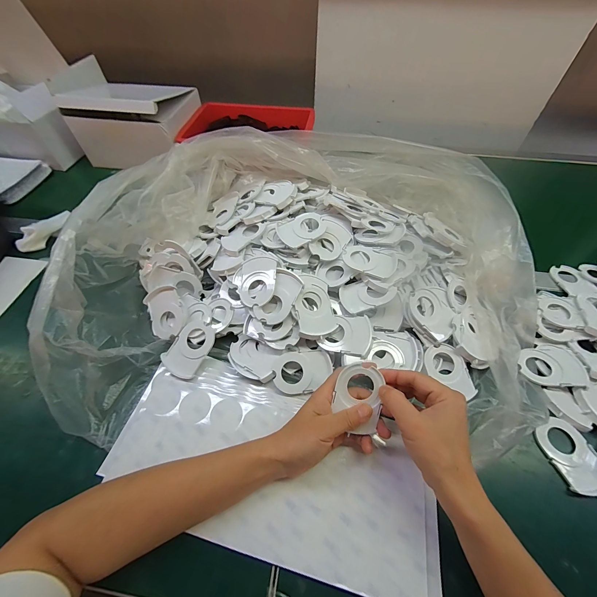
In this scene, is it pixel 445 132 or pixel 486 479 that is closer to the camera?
pixel 486 479

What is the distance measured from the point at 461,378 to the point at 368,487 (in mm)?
184

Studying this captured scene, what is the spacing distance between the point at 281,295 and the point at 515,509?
14.28 inches

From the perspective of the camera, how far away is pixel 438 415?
263 millimetres

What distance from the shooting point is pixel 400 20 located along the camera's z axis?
2.729ft

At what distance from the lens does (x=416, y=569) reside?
268mm

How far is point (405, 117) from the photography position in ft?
3.346

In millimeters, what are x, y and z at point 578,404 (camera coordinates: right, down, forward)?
(357, 135, 357)

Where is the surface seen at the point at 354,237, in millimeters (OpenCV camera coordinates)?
(93, -102, 470)

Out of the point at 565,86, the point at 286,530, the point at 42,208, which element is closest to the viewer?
the point at 286,530

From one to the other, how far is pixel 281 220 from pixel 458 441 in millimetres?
376

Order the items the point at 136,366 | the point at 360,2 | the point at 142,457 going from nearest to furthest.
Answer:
the point at 142,457 → the point at 136,366 → the point at 360,2

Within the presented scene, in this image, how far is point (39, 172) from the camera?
0.673 m

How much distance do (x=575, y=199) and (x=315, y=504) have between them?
1149 mm

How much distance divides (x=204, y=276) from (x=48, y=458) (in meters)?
0.299

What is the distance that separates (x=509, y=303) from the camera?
0.411 meters

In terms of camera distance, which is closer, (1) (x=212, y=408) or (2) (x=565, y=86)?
(1) (x=212, y=408)

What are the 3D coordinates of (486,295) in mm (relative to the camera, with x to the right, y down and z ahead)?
(283, -4, 422)

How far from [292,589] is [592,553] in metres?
0.305

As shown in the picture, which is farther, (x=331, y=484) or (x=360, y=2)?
(x=360, y=2)

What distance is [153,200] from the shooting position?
44.1cm

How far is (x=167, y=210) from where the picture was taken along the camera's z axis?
0.440 metres

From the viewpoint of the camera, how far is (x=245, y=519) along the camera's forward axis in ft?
0.959
